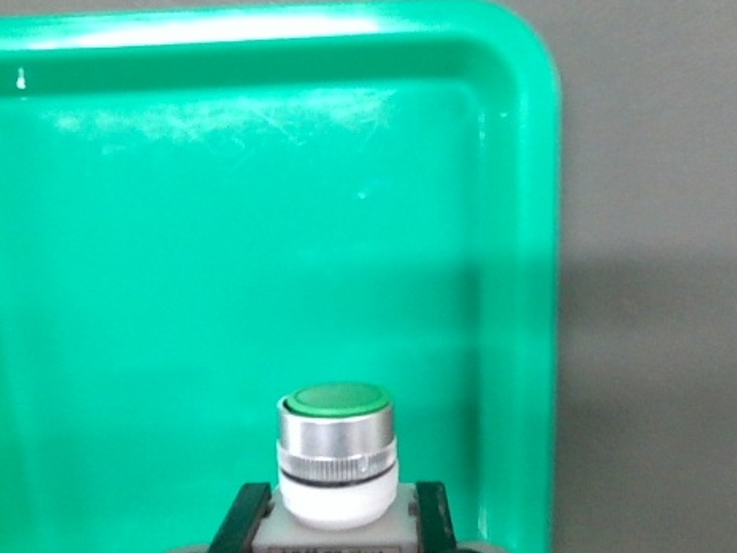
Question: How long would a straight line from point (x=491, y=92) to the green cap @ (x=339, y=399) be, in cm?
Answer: around 14.3 cm

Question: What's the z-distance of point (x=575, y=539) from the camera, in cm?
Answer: around 28.1 cm

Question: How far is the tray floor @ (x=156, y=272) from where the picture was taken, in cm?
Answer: around 26.3 cm

